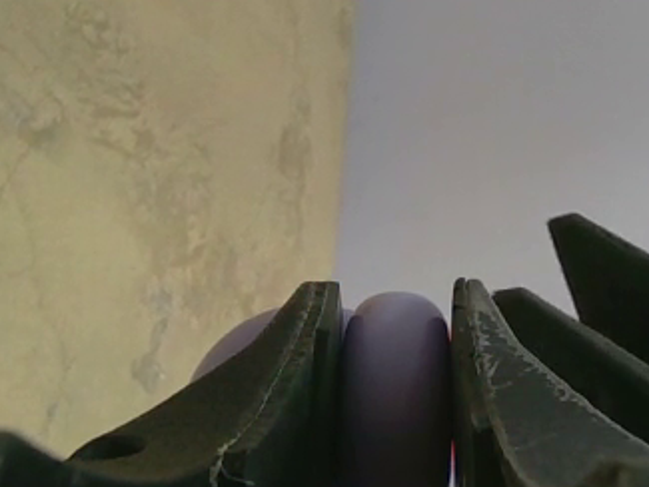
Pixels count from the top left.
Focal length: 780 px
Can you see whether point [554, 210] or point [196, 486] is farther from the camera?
Point [554, 210].
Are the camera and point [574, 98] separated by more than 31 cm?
Yes.
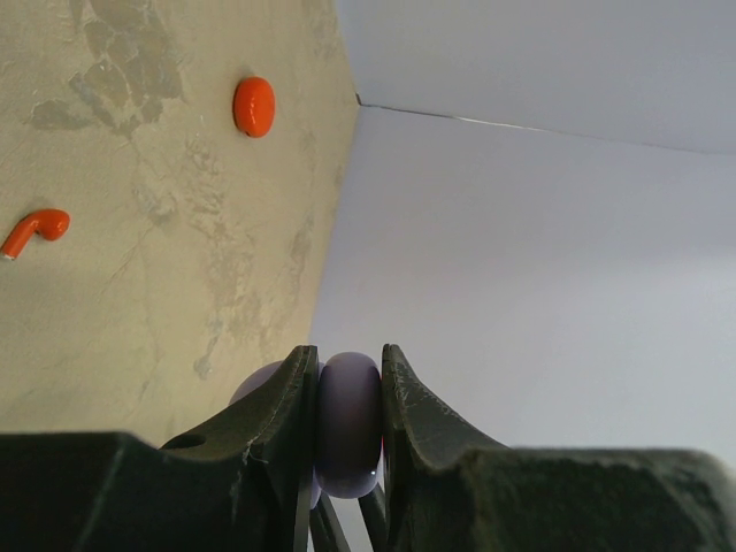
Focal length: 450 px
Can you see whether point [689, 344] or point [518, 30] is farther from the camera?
Point [689, 344].
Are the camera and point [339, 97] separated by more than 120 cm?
No.
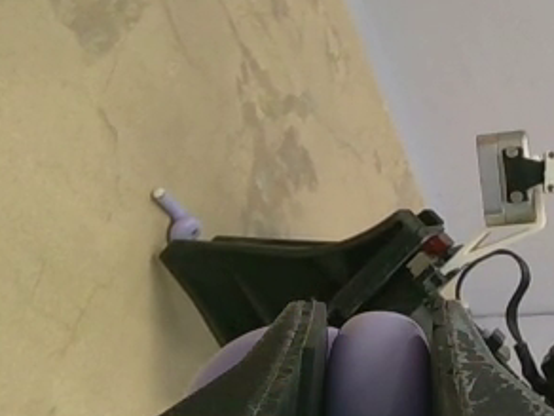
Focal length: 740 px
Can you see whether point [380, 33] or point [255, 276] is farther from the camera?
Point [380, 33].
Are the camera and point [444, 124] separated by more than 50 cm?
Yes.
